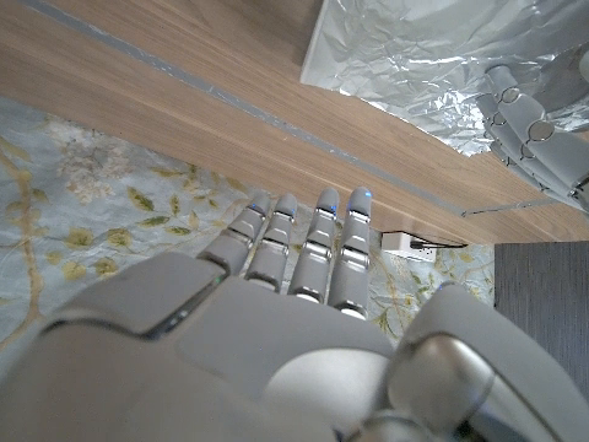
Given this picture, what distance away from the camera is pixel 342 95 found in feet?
0.828

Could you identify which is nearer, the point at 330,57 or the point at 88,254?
the point at 330,57

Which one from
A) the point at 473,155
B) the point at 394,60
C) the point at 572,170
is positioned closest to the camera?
the point at 572,170

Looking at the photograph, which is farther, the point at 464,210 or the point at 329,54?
the point at 464,210

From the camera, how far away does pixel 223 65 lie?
0.848ft

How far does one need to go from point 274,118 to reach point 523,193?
1.112ft

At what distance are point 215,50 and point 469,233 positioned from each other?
0.563 m

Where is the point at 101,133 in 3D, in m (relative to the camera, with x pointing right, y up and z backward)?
(-0.308, 0.130, -0.488)

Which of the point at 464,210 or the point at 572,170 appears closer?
the point at 572,170

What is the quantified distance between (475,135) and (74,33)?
1.238 ft

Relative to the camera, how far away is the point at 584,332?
1.102 m

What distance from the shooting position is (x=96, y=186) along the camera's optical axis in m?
0.464

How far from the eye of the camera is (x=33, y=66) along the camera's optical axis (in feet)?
1.136

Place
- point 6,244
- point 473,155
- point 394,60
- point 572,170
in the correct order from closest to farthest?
point 572,170
point 394,60
point 473,155
point 6,244

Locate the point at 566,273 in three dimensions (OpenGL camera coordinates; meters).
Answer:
(1.372, -0.243, -1.211)

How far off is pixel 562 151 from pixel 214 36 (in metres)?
0.257

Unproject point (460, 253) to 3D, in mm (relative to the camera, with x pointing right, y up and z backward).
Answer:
(477, -86, -724)

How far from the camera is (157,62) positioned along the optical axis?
279 millimetres

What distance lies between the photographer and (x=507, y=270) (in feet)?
4.777

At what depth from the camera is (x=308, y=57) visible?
0.715 feet

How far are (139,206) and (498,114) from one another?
49.6 cm

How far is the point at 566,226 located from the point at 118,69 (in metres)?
0.648

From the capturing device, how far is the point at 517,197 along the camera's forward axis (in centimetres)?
34.9
